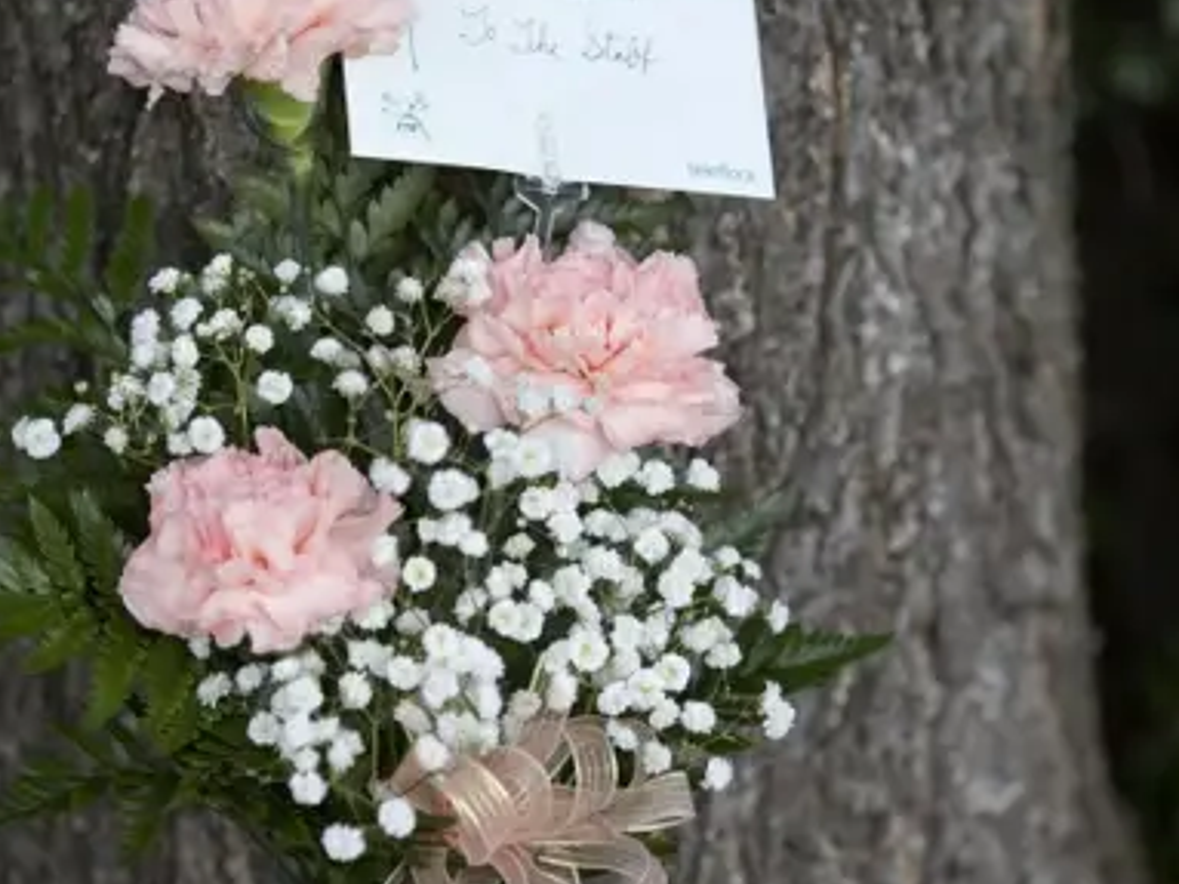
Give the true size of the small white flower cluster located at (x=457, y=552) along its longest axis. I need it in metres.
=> 0.151
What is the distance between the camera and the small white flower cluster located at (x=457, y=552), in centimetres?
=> 72.9
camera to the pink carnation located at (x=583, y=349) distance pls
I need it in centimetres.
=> 71.6
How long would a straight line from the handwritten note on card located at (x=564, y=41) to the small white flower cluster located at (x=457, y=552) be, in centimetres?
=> 12.7
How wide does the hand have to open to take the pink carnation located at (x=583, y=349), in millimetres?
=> 62
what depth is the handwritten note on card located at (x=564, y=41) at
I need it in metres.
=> 0.788
